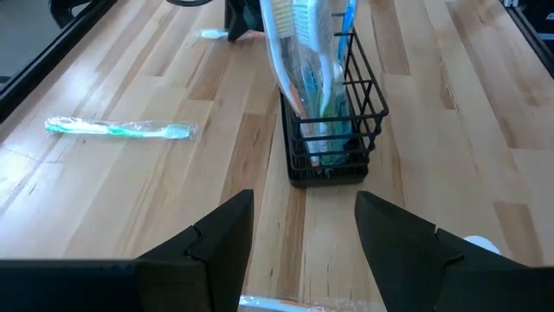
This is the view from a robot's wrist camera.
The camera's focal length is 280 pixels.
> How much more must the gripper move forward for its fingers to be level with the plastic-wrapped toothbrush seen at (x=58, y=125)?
0.246 m.
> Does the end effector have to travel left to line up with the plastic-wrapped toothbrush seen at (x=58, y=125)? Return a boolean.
True
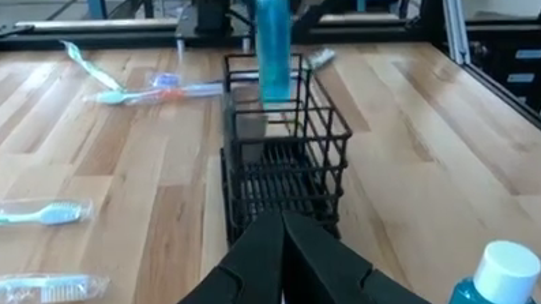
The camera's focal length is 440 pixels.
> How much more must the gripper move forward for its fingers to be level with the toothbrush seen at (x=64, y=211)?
0.227 m.
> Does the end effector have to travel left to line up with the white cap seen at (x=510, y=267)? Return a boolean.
False
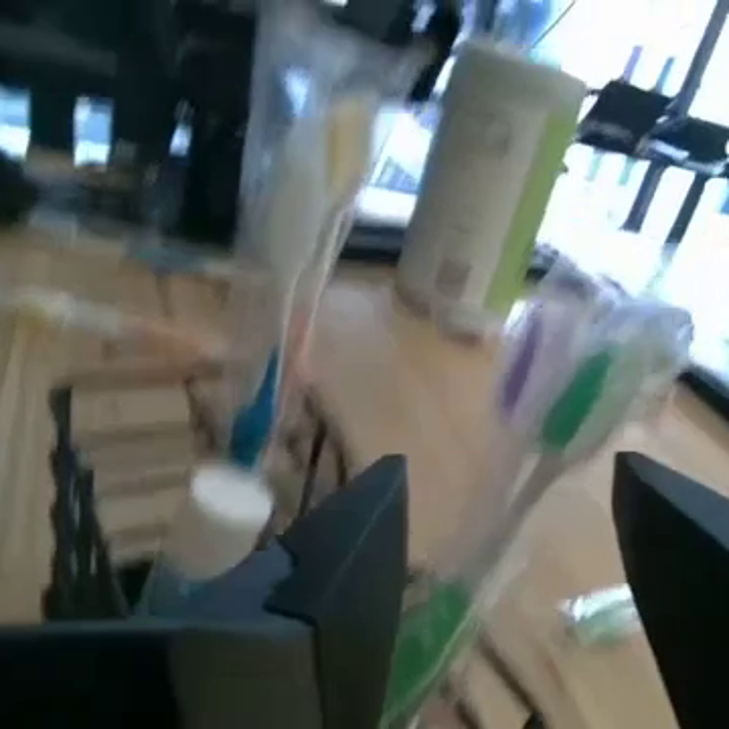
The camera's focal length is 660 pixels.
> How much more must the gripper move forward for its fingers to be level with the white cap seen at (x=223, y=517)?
0.046 m.
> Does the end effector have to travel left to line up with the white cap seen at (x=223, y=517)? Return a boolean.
True
